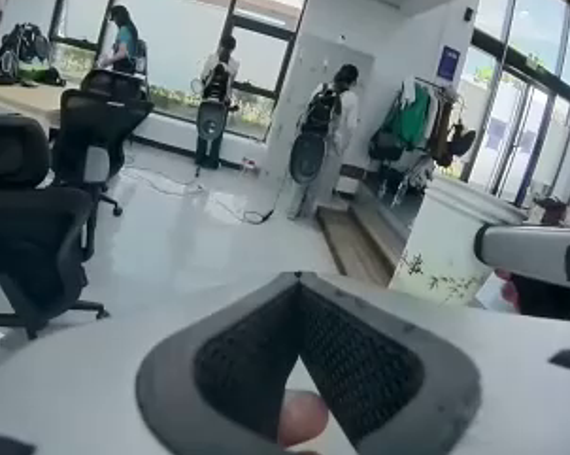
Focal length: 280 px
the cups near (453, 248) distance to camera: 173 millimeters
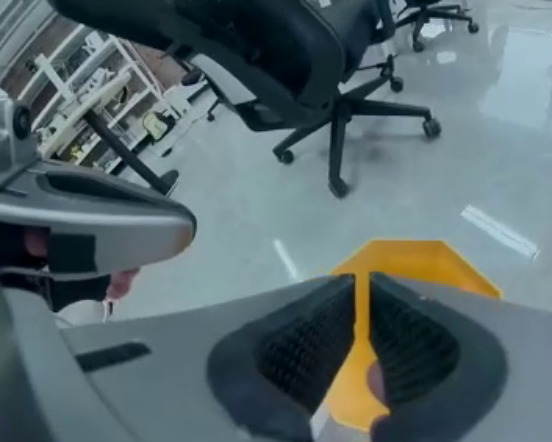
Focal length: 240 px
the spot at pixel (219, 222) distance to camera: 1114 millimeters
